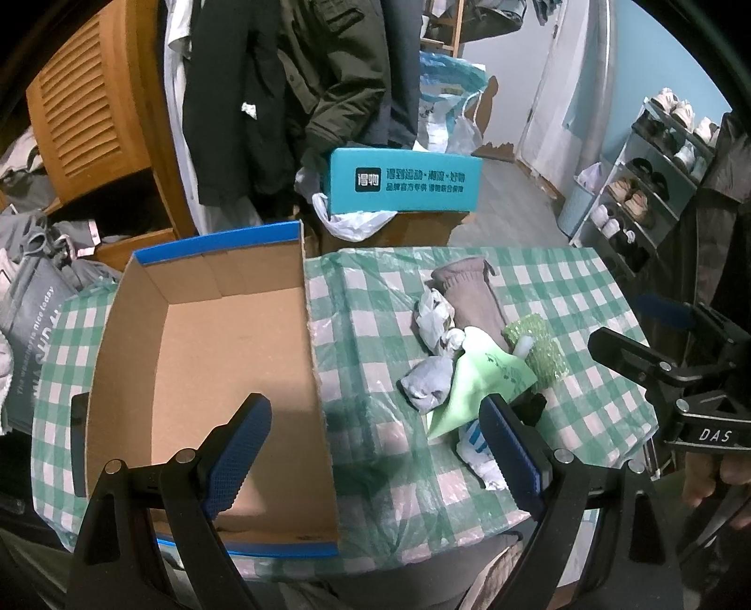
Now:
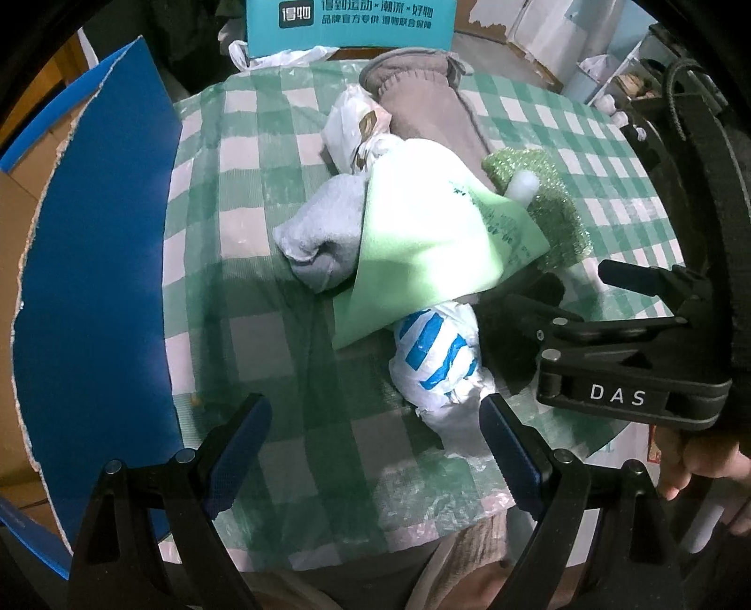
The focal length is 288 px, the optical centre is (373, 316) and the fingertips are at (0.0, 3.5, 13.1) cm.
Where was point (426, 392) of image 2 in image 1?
[476, 455]
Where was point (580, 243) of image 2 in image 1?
[559, 370]
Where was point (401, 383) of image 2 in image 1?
[462, 453]
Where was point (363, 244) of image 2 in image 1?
[452, 392]
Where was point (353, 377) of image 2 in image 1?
[437, 452]
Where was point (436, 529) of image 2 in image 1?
[483, 531]
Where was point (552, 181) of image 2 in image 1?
[542, 335]
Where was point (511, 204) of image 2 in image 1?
[516, 359]
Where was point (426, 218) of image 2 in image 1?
[478, 379]
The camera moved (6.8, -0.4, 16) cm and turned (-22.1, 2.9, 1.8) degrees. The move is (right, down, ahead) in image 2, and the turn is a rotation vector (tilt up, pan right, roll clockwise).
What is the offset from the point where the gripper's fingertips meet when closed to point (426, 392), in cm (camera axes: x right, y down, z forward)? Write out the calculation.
Match in image 1: (476, 455)
Lens distortion: too large to triangulate
Depth by eye ≈ 12.7 cm
Right of the camera ≈ 2.4 cm
Down from the camera ≈ 3.5 cm
Offset = (right, down, depth) - fingertips = (2.4, 3.5, 12.7) - (0.0, 3.5, 13.1) = (2.4, 0.0, -0.4) cm
Between the fingers? maybe
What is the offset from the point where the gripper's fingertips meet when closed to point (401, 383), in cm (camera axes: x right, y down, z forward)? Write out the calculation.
Match in image 1: (462, 453)
Lens distortion: too large to triangulate
Depth by eye ≈ 13.7 cm
Right of the camera = (x - centre x) * depth / focal length = (401 - 373) * 13.7 / 288 = 1.3 cm
Down from the camera = (y - centre y) * depth / focal length = (383 - 316) * 13.7 / 288 = 3.2 cm
Offset = (right, down, depth) - fingertips = (1.3, 3.2, 13.7) - (0.0, 3.5, 13.1) = (1.3, -0.3, 0.6) cm
Between the fingers? maybe
